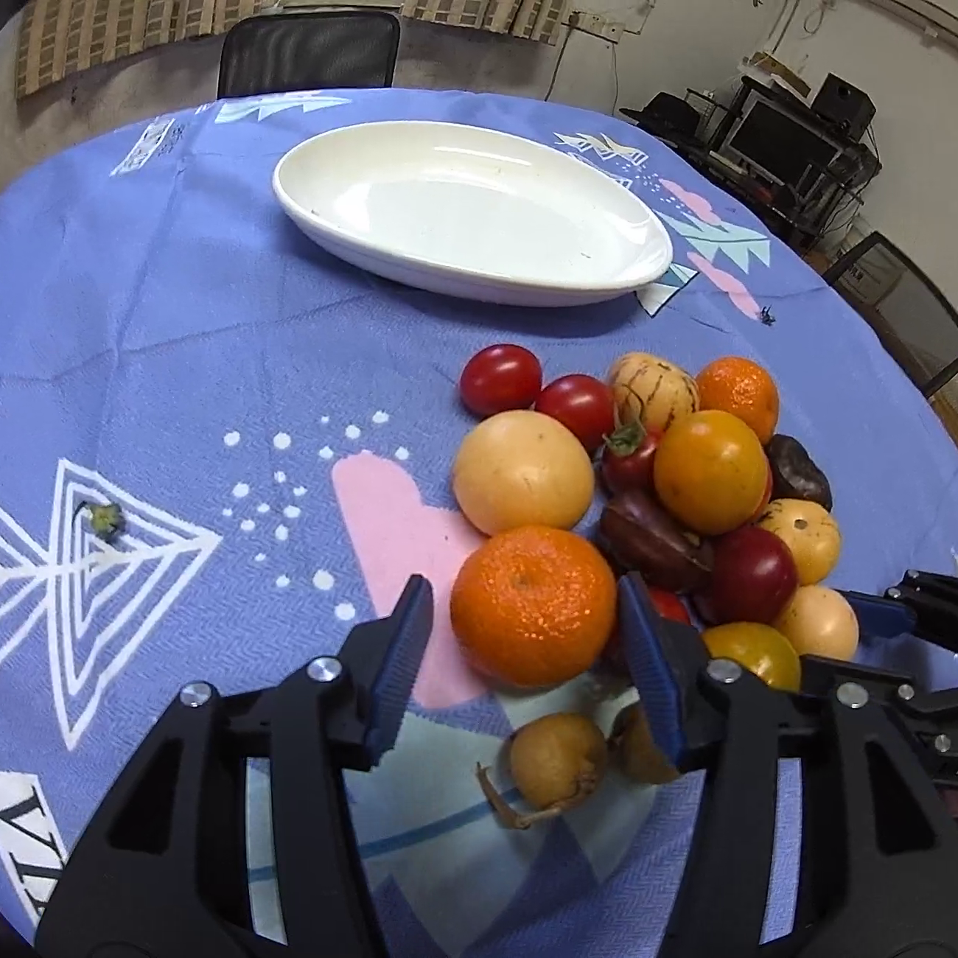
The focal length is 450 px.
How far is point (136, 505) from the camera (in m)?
0.11
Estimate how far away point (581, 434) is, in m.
0.16
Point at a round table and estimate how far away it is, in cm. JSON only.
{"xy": [152, 310], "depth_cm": 15.3}
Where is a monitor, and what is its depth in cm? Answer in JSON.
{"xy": [779, 136], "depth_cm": 115.8}
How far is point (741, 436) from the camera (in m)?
0.12
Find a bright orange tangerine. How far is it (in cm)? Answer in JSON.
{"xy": [533, 603], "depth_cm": 10.7}
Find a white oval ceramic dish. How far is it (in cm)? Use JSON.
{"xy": [469, 210], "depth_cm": 26.6}
